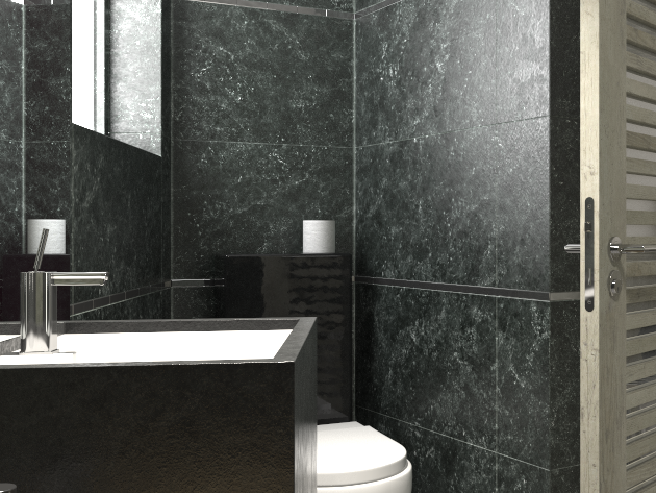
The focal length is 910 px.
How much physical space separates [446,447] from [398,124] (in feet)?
4.13

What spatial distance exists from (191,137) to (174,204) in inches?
10.8

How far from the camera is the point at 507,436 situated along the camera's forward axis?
296cm

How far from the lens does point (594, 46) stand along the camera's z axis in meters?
2.05

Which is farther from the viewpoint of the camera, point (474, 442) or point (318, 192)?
point (318, 192)

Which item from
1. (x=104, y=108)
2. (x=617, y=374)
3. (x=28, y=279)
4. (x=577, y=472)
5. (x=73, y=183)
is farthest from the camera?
(x=104, y=108)

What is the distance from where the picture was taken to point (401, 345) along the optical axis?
3603 millimetres

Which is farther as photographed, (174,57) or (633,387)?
(174,57)

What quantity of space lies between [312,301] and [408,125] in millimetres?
786

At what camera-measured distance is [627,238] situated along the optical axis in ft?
7.06

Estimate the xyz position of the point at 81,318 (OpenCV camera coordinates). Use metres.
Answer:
(-0.63, 0.19, 2.61)

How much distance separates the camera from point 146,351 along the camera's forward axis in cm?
230

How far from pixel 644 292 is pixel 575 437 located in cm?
76

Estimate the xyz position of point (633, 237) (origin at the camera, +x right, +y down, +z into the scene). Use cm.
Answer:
(75, -2, 218)

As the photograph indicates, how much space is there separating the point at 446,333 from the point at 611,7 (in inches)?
60.0

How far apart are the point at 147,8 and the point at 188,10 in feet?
0.75

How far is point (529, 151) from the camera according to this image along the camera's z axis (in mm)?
2835

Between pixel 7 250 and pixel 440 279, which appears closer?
pixel 7 250

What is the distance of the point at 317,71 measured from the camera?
12.8ft

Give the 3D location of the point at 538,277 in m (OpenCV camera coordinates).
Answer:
(0.65, 0.10, 2.80)

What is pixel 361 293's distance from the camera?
12.8ft

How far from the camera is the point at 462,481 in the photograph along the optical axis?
321 cm

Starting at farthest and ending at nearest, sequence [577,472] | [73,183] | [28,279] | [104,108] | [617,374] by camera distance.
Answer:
[104,108] > [577,472] > [73,183] > [617,374] > [28,279]
